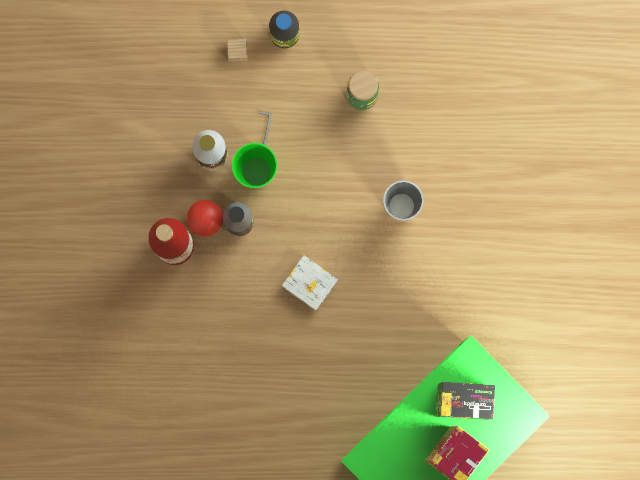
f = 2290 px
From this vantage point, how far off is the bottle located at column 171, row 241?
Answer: 429 cm.
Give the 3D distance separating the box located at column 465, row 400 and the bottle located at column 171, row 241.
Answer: 64 cm.
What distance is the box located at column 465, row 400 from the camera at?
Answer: 407 cm.
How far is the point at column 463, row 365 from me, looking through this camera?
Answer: 425 cm.
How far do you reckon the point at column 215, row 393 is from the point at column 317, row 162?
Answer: 50 cm.
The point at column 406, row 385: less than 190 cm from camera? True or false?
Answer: False.
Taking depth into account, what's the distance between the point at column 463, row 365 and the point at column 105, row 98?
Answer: 91 cm.
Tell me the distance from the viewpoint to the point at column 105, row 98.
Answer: 456 cm.
